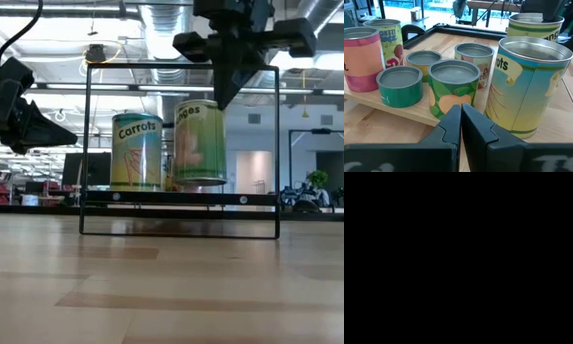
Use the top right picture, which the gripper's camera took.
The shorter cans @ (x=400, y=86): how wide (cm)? approx. 5.9cm
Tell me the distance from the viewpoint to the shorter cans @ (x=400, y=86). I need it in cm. approx. 23.0cm
